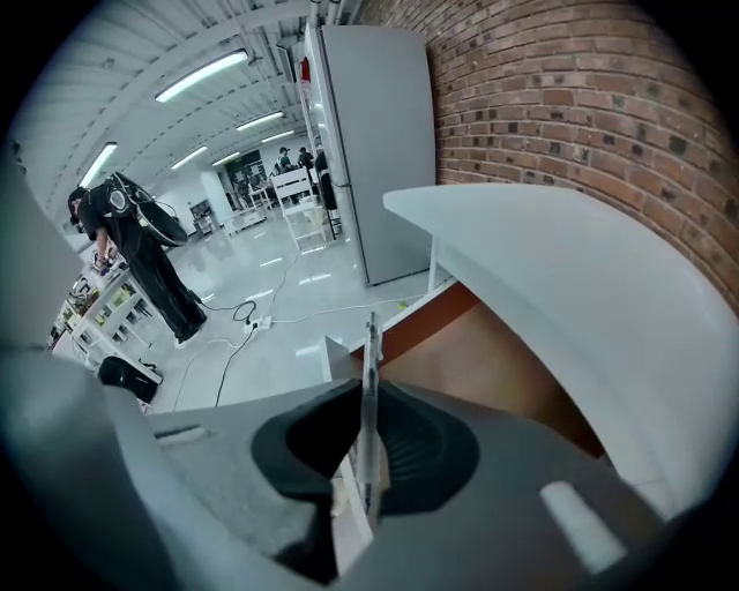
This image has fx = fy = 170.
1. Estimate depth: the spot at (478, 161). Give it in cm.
61.0 cm.
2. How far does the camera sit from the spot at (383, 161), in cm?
74.5 cm.
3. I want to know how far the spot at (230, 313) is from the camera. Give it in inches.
50.0 in.
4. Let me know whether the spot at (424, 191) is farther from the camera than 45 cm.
No.
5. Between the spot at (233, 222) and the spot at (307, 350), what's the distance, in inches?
181.6 in.
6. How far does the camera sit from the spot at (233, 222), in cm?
352.5 cm.
